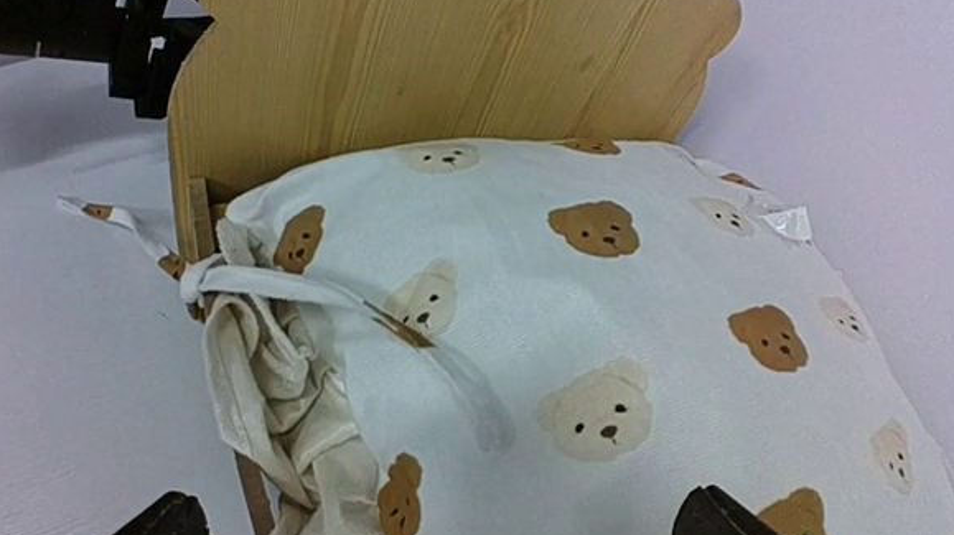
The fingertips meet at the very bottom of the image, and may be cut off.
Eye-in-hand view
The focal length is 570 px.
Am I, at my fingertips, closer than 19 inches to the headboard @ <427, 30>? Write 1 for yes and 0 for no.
1
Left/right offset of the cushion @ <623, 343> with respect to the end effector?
Right: 2.5 inches.
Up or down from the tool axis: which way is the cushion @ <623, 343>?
Down.
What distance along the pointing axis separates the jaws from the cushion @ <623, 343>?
Approx. 3.7 inches.
